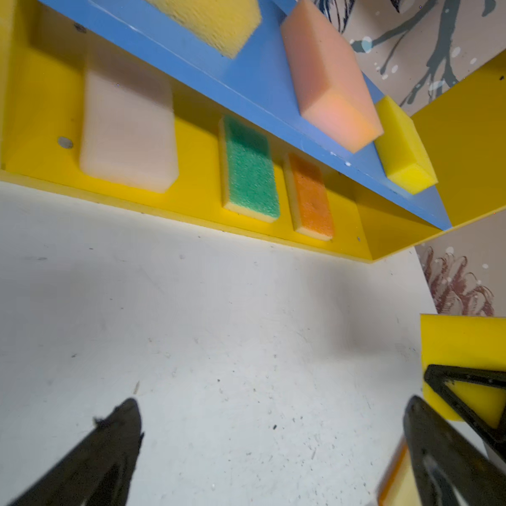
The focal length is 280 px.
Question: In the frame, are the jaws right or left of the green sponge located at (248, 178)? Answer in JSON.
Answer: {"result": "right"}

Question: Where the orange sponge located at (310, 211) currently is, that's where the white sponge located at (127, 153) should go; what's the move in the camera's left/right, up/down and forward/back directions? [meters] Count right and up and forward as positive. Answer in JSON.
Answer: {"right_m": 0.167, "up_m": -0.024, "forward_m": 0.165}

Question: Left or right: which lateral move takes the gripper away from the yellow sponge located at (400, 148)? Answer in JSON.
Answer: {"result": "left"}

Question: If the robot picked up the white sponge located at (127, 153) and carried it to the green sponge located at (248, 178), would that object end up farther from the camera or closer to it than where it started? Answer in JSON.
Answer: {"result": "farther"}

